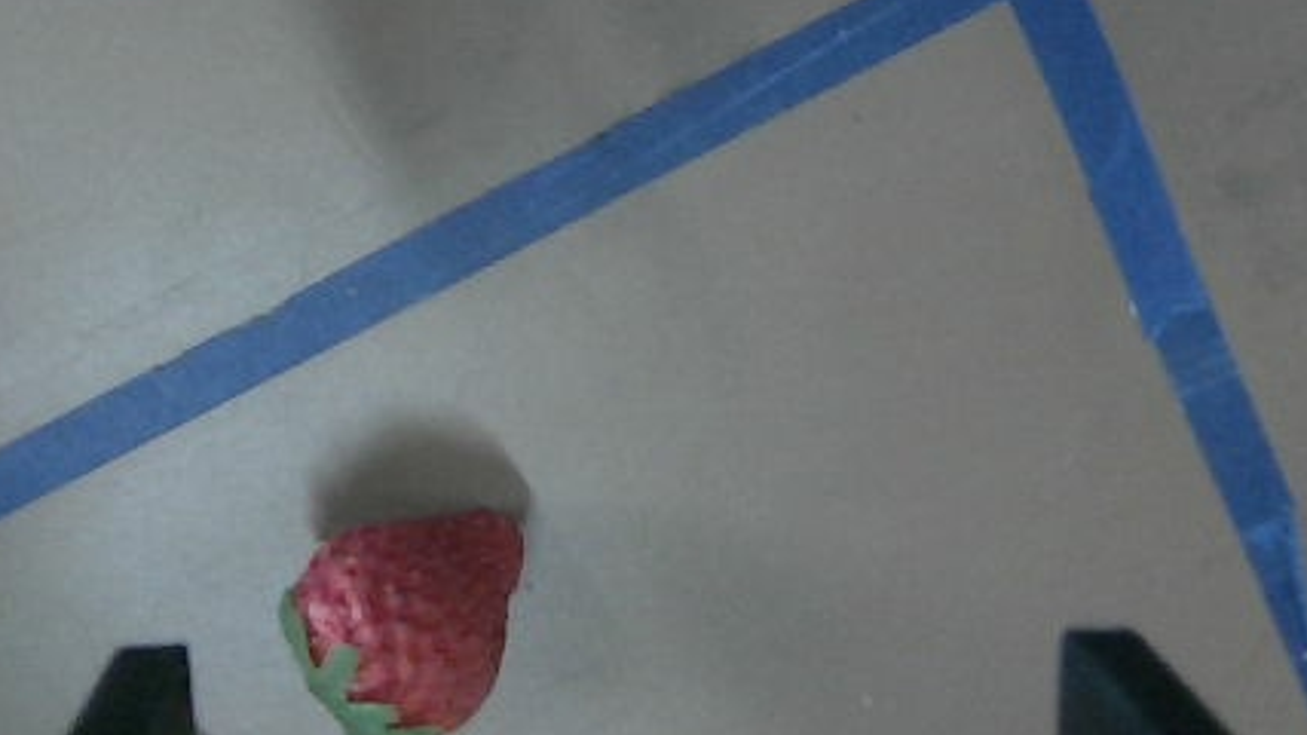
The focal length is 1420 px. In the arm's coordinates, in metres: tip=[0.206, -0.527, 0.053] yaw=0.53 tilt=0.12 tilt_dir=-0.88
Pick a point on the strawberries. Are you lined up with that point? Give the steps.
Strawberries: pixel (405, 623)
Spot straight below the gripper: (586, 458)
Offset right in the image ~ -0.026 m
Offset up in the image ~ -0.011 m
Image right, in the arm's axes = (cos(yaw), sin(yaw)) = (cos(0.53), sin(0.53)) = (0.863, 0.506)
Image up, in the arm's axes = (-sin(yaw), cos(yaw)) = (-0.506, 0.863)
Move = offset right * image right + offset up * image up = -0.026 * (0.863, 0.506) + (-0.011) * (-0.506, 0.863) = (-0.017, -0.023) m
New position = tip + move = (0.206, -0.527) + (-0.017, -0.023) = (0.189, -0.550) m
Length of the move = sqrt((-0.017)**2 + (-0.023)**2) = 0.029 m
Lined up (within 0.02 m)? 0.029 >= 0.02, so no
